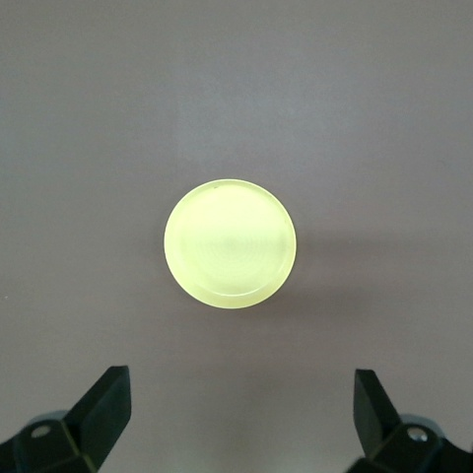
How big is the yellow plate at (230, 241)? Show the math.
Actual size ≈ 18.6 cm
Opposite edges: (165, 243), (295, 243)
Apparent size = 295 − 165 = 130 px
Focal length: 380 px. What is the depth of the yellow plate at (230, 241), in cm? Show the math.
Depth = focal length × actual size ÷ apparent size = 380 × 18.6 ÷ 130 = 54.4 cm
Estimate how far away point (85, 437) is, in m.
0.114
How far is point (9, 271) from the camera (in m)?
0.564
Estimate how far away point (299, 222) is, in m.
0.549
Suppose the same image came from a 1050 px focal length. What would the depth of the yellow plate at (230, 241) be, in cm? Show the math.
Depth = focal length × actual size ÷ apparent size = 1050 × 18.6 ÷ 130 = 150.2 cm
